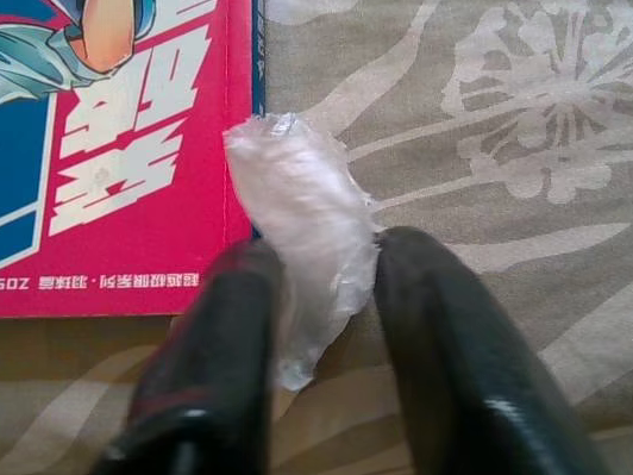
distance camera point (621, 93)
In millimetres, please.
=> Around 116 mm.
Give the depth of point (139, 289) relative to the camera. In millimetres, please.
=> Close to 108 mm.
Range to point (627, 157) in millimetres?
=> About 112 mm from the camera.
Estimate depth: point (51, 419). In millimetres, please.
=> 118 mm or so.
